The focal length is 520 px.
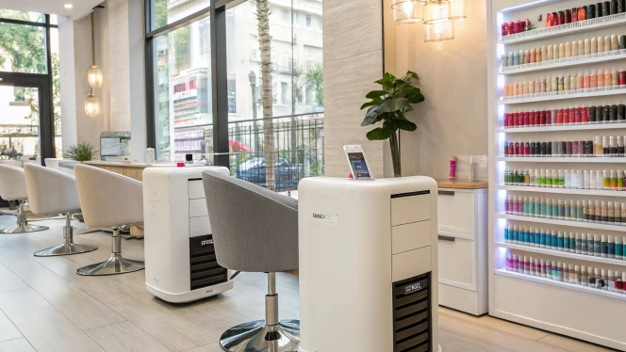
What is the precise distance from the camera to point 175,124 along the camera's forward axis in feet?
24.8

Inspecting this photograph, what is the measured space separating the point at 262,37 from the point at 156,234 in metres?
3.20

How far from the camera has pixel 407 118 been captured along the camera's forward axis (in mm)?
3896

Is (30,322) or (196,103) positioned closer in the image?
(30,322)

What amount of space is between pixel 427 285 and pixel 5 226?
272 inches

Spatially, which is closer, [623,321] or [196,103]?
[623,321]

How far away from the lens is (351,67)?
406cm

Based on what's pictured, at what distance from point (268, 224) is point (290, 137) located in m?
2.92

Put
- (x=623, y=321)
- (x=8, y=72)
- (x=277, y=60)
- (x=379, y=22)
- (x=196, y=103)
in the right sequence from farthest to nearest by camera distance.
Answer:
(x=8, y=72) → (x=196, y=103) → (x=277, y=60) → (x=379, y=22) → (x=623, y=321)

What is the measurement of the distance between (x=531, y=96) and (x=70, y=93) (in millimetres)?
7949

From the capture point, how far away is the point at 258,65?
6.06 m

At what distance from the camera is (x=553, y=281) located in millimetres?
2862

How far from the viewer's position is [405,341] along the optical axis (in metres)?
2.18

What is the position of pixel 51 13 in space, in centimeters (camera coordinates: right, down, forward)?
(-421, -262, 852)

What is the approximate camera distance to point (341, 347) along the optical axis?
215 cm

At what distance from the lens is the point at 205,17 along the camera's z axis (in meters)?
6.52

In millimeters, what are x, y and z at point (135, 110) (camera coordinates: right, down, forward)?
(-2661, -982, 7908)

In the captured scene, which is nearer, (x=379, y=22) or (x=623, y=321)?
(x=623, y=321)

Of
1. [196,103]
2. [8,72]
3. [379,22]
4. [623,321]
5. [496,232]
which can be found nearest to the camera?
[623,321]

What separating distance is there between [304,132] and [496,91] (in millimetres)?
2398

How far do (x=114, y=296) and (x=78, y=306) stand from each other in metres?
0.26

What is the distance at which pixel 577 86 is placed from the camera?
2819mm

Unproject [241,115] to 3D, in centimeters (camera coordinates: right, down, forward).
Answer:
(-84, -71, 618)
